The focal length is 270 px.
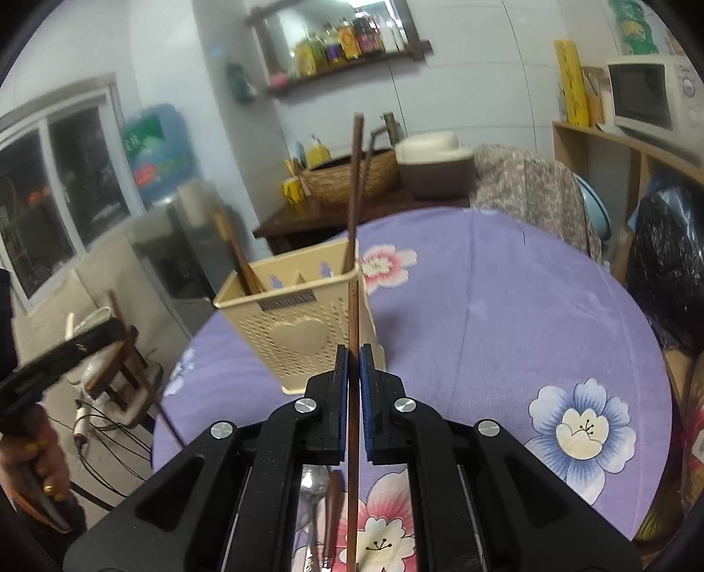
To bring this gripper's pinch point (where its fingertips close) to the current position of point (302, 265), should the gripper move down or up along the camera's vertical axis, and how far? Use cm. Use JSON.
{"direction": "up", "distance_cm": 5.6}

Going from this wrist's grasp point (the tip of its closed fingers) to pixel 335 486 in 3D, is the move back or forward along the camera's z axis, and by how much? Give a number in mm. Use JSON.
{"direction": "forward", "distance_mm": 68}

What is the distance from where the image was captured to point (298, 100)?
1058 mm

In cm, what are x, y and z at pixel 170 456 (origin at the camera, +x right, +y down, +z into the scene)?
(-25.0, 23.7, 24.9)

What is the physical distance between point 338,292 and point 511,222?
0.458 m

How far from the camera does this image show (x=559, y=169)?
0.568 metres

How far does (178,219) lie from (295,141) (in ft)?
2.259

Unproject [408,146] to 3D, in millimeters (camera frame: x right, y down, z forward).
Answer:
(155, -383, 674)

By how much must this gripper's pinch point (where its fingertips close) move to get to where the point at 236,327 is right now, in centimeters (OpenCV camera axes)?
(-11.7, 0.6, 12.0)

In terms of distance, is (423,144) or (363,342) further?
(423,144)

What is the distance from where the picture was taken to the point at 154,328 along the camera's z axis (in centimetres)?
98.7

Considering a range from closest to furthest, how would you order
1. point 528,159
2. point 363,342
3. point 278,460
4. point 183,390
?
point 278,460 < point 363,342 < point 183,390 < point 528,159

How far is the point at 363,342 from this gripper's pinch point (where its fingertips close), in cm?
13.1

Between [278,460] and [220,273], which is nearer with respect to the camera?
[278,460]

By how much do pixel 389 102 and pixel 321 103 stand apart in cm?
31.4

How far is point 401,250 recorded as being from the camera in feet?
1.744

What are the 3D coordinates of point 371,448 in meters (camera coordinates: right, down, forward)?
(0.005, 0.045, 0.064)

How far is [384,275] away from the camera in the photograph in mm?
478

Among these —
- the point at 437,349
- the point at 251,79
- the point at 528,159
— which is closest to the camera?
the point at 437,349

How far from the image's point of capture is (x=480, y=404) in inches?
9.33

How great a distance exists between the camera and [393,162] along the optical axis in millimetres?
828

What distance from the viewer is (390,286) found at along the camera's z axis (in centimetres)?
44.6

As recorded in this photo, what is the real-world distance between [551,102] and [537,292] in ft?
3.518

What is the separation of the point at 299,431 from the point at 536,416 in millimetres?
254

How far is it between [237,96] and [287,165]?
1.476 feet

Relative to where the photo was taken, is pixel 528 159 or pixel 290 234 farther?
pixel 290 234

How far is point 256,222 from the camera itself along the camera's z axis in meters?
1.046
